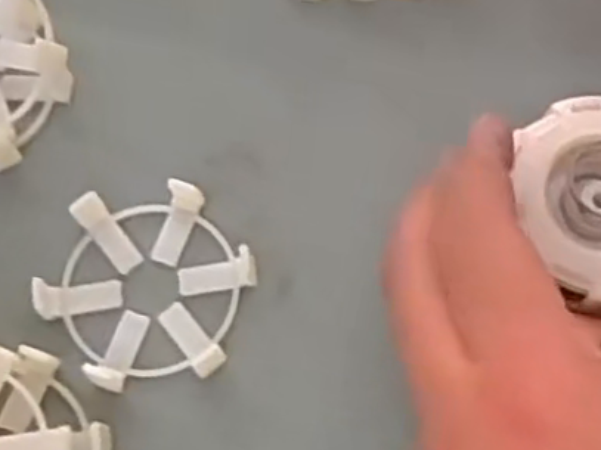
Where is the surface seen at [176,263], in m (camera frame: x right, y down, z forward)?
(-0.036, 0.011, 0.285)

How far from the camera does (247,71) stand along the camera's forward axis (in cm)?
31.2

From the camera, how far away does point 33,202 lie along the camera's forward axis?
293 millimetres

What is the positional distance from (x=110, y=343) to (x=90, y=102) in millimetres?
79

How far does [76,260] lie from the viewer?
286 millimetres

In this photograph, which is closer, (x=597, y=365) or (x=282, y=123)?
(x=597, y=365)

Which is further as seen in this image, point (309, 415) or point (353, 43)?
point (353, 43)

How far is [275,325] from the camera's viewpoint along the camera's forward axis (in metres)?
0.280

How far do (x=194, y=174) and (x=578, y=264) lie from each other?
0.383 feet

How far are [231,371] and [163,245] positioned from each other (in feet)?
0.139

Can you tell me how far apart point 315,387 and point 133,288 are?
6.0 centimetres

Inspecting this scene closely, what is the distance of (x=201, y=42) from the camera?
12.38 inches

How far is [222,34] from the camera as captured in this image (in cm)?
31.5

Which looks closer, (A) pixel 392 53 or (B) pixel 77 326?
(B) pixel 77 326

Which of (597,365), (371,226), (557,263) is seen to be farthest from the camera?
(371,226)

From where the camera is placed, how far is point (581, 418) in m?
0.198

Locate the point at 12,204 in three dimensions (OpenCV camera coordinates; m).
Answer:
(-0.087, -0.006, 0.294)

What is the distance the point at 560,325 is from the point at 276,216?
0.354 ft

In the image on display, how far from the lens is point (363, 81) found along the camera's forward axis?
310mm

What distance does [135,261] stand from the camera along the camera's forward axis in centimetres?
28.5

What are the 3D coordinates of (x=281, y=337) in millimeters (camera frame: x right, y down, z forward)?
(-6, 32, 279)

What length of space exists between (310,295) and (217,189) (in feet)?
0.143

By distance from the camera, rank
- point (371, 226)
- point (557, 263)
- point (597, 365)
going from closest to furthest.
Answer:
point (597, 365) < point (557, 263) < point (371, 226)
